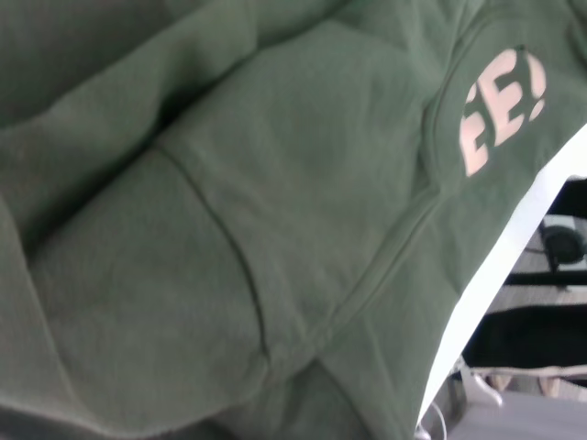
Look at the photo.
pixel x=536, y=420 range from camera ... 90.3 cm
